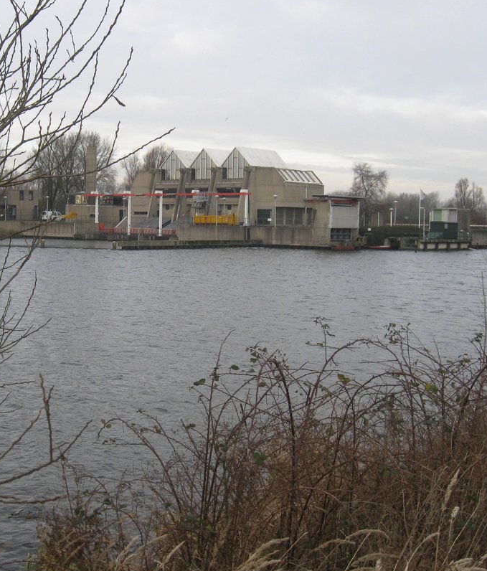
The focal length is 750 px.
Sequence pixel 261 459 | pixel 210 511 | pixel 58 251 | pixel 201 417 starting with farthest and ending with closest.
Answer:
1. pixel 58 251
2. pixel 201 417
3. pixel 210 511
4. pixel 261 459

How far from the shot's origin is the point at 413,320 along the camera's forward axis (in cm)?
2774

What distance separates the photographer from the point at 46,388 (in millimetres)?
15931

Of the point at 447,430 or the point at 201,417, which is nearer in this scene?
the point at 447,430

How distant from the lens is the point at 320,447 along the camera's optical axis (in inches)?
299

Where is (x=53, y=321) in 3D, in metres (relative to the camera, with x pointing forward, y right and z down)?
(26.31, -6.69, 1.25)

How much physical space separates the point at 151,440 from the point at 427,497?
6700mm

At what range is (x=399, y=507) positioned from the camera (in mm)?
6595

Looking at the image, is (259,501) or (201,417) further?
(201,417)

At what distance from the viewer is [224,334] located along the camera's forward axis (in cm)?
2363

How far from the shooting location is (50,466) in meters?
11.0

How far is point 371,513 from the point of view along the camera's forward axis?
256 inches

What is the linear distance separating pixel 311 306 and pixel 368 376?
15.9 m

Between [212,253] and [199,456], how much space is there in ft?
219

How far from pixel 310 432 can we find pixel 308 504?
757 millimetres

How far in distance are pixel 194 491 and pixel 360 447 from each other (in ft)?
6.66

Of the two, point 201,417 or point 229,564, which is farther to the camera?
point 201,417

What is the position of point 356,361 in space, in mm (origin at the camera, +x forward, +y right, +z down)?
(16966, 2550, 1703)

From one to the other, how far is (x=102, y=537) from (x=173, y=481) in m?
2.75

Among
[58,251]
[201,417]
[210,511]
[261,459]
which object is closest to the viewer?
[261,459]

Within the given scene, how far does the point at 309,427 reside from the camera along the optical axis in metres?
6.36

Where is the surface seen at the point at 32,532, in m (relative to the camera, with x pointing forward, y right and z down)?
(9.13, -2.56, 3.00)

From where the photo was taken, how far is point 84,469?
1062 centimetres
